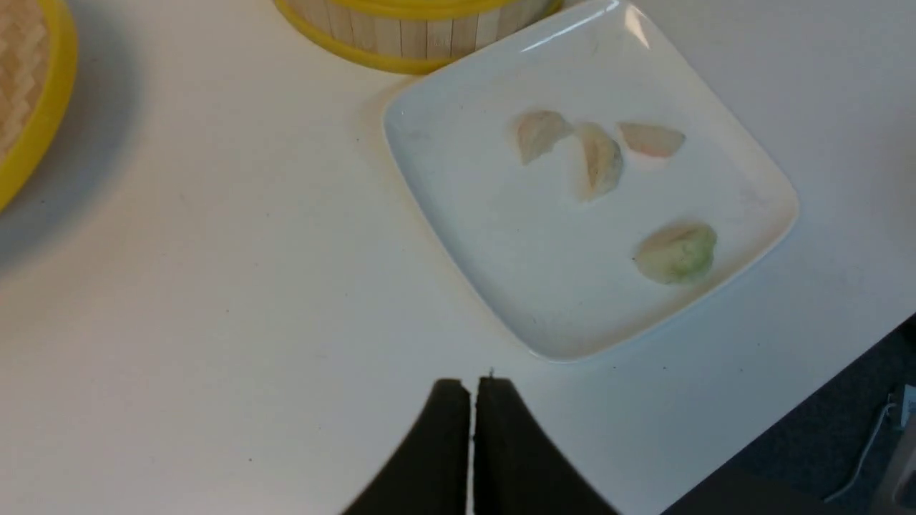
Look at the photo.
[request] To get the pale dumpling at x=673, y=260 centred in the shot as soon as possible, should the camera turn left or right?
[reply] Right
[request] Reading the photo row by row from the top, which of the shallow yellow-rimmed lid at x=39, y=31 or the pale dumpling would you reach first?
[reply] The shallow yellow-rimmed lid
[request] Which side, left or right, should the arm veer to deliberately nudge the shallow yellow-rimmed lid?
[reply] Left
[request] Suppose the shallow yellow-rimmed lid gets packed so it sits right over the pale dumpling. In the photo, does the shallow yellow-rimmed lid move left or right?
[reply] Right
